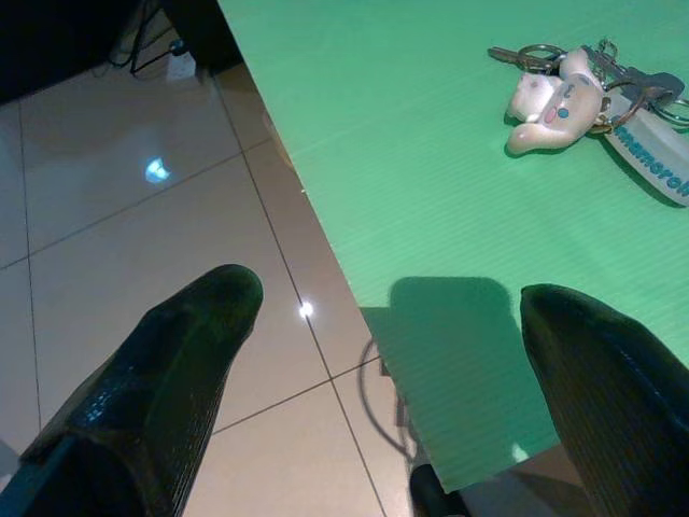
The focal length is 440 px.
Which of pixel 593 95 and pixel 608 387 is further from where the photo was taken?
pixel 593 95

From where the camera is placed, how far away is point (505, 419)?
0.484 ft

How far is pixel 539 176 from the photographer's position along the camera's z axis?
181 mm

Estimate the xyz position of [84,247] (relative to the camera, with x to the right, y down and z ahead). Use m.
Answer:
(-0.549, -0.031, 0.894)

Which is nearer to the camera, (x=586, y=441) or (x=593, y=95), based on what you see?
(x=586, y=441)

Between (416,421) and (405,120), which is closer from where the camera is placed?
(416,421)

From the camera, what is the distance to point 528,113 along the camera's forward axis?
0.593 ft

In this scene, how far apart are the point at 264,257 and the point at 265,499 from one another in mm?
404

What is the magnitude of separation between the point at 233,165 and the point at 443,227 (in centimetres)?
78.6

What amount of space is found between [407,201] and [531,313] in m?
0.099

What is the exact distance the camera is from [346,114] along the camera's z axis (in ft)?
0.695

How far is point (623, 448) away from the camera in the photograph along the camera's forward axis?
0.215 ft

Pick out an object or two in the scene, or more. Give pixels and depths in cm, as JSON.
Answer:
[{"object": "white plush charm", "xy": [551, 106], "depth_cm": 17.5}]

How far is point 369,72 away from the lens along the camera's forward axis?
22.0cm

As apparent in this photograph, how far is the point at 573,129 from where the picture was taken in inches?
6.83

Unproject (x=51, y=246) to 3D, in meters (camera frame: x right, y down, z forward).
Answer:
(-0.631, -0.034, 0.911)

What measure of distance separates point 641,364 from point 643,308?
10.8 cm

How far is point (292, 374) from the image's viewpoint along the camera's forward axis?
0.738 m
